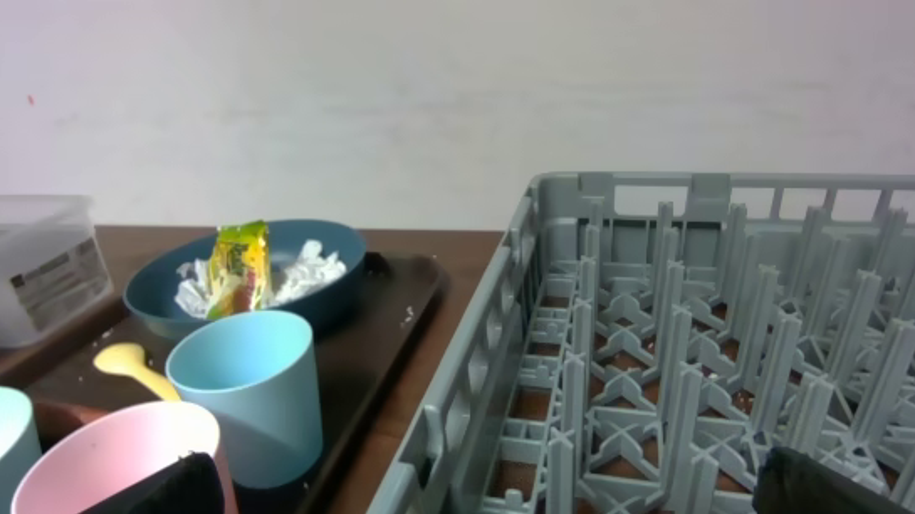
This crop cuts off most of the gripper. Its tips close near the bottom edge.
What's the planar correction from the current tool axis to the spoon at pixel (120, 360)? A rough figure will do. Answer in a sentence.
To line the gripper up with the spoon at pixel (120, 360) in its own frame, it should move 11 in to the left and 6 in down.
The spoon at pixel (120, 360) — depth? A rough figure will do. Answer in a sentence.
The distance from the camera to the spoon at pixel (120, 360) is 17 in.
